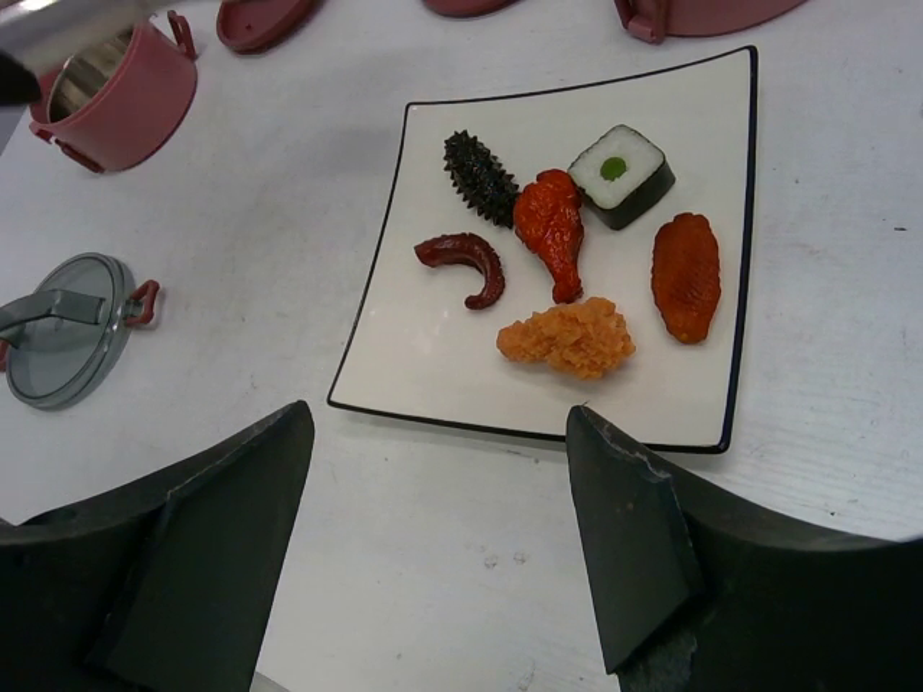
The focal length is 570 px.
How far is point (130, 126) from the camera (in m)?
0.517
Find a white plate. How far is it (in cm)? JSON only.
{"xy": [421, 359], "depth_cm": 32.7}
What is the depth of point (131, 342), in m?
0.465
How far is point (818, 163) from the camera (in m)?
0.283
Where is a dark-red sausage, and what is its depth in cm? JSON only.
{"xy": [463, 248], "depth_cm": 32.9}
